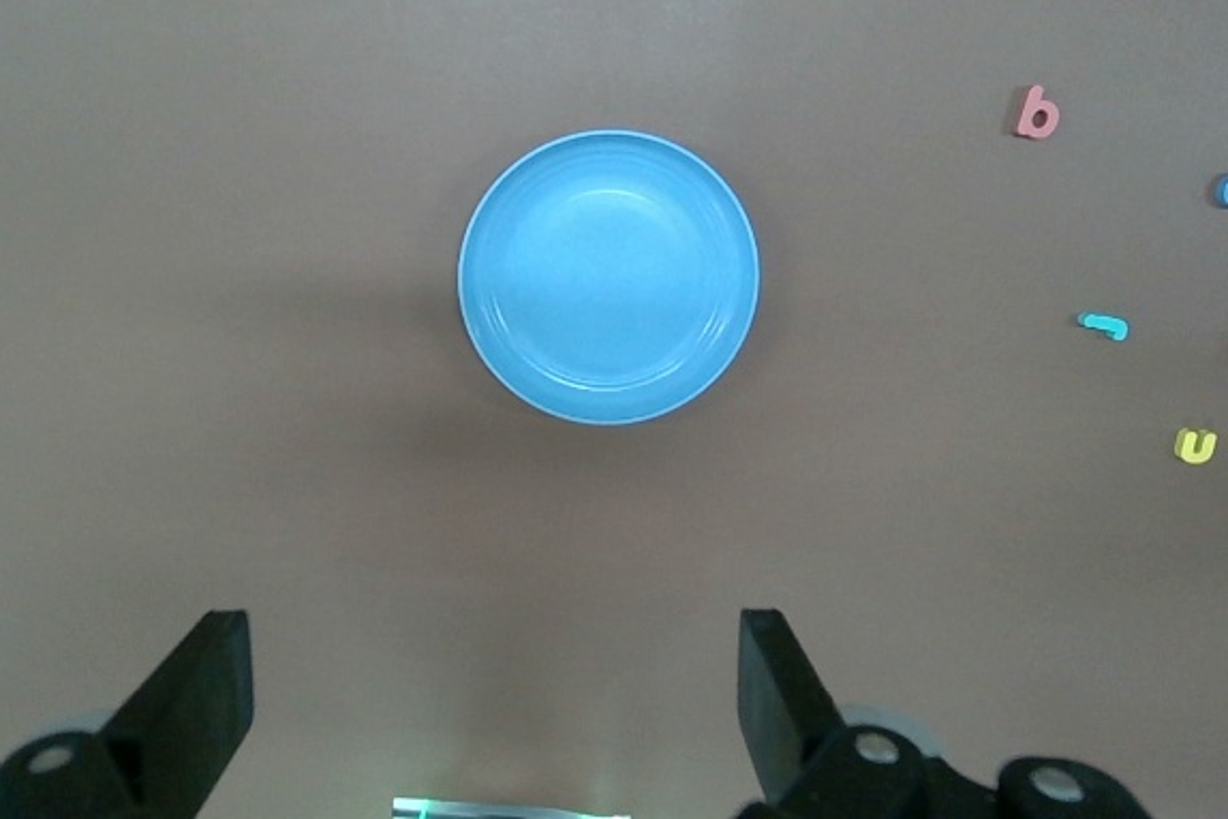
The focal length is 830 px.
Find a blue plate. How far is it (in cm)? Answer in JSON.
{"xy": [608, 276], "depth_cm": 56.3}
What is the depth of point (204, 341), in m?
0.577
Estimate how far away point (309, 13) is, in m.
0.528
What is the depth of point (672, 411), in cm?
59.1
